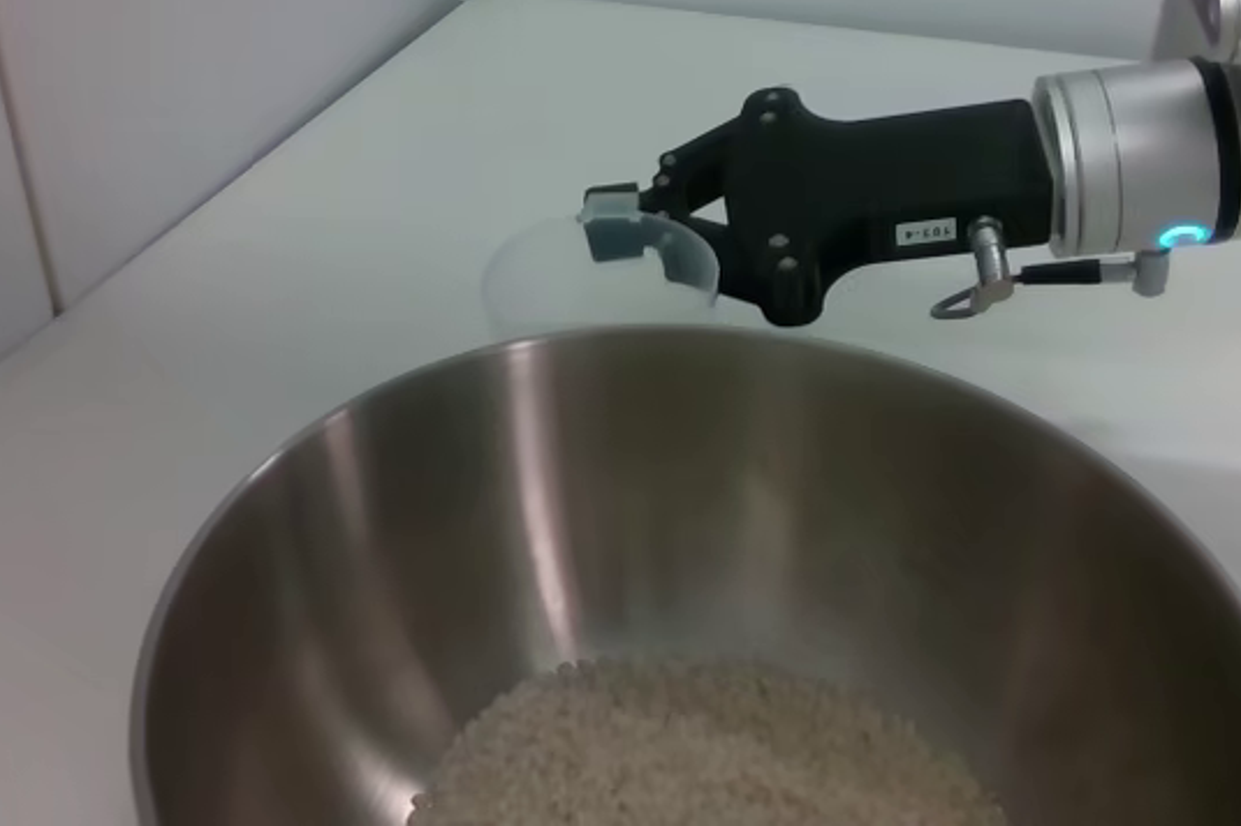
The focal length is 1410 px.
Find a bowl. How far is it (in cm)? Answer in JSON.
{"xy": [839, 514], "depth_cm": 36.3}
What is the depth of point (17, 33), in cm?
50.7
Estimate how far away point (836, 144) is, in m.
0.42
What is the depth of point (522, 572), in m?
0.36
